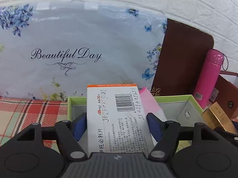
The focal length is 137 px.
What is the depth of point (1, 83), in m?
0.290
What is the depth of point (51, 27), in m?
0.258
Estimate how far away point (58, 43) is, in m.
0.280
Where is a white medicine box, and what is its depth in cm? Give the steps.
Location: (117, 115)
Endpoints: (86, 119), (146, 118)
Apparent size = √((146 − 86)² + (119 − 118)²) = 60 px
Physical size ≈ 6.1 cm
Distance = focal length × physical size ÷ apparent size = 137 × 6.1 ÷ 60 = 13.9 cm
